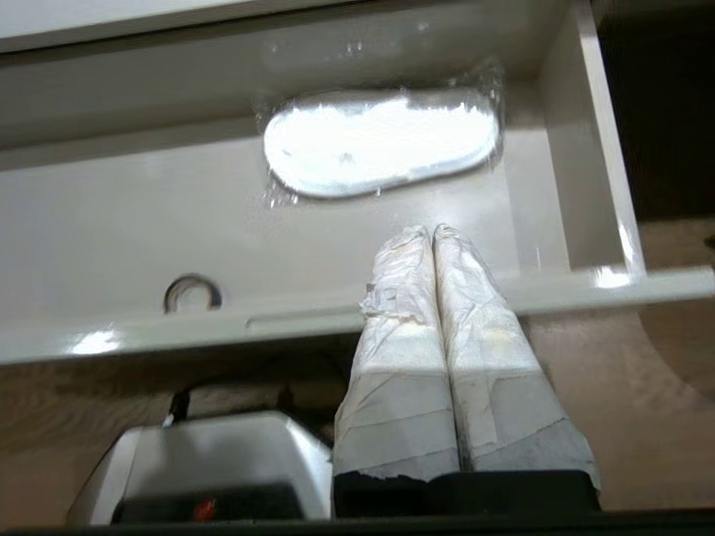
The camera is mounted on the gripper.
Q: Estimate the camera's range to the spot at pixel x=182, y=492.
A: ~682 mm
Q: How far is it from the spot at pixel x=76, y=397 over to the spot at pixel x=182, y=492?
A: ~465 mm
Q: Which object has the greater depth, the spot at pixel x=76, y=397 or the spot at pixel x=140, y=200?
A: the spot at pixel x=76, y=397
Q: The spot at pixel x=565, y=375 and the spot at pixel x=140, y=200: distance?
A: ~754 mm
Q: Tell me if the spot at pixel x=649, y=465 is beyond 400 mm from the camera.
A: yes
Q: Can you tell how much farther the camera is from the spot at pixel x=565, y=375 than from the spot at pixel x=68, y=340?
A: ~486 mm
